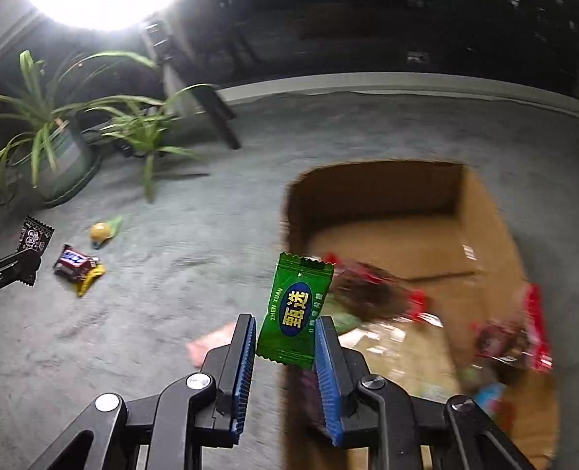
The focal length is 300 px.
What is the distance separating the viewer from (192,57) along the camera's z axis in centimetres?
44.3

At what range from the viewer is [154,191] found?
0.374m

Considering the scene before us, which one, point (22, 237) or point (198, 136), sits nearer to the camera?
point (22, 237)

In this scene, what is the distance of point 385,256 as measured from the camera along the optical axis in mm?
257

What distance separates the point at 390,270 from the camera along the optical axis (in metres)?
0.248

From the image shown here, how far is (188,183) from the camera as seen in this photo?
1.220 ft

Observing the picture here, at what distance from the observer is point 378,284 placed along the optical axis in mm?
204

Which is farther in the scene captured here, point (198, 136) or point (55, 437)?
point (198, 136)

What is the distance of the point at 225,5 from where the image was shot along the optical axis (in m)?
0.371

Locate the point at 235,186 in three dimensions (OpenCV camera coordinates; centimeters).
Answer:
(-6.4, -5.8, 35.2)

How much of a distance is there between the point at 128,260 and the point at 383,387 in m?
0.315

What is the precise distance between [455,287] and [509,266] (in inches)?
2.18

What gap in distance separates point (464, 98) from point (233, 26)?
1.339 feet

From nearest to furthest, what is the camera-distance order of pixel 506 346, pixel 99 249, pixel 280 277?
pixel 280 277, pixel 506 346, pixel 99 249

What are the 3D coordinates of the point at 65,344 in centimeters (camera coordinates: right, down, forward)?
(-24.9, 12.0, 24.9)

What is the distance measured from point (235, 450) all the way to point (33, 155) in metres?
0.441

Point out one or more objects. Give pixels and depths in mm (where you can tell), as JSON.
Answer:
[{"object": "green candy packet", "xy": [297, 310], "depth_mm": 123}, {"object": "open cardboard box", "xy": [382, 194], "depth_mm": 271}, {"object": "dark stand", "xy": [221, 110]}]

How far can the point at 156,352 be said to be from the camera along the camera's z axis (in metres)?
0.237
